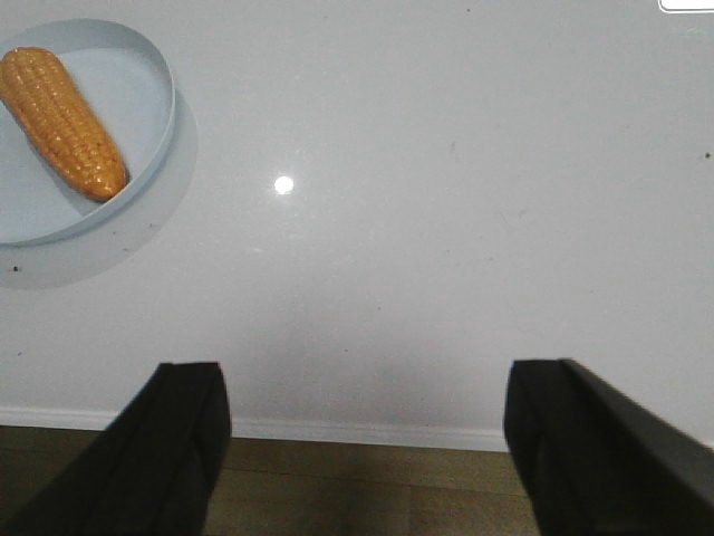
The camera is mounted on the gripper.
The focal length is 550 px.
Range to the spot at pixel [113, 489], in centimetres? 7.5 centimetres
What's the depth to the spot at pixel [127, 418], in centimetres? 9.0 centimetres
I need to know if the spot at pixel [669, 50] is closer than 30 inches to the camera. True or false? true
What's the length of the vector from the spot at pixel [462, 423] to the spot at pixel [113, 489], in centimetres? 23.5 centimetres
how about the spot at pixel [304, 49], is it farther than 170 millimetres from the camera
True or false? true
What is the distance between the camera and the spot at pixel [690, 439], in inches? 3.1 inches
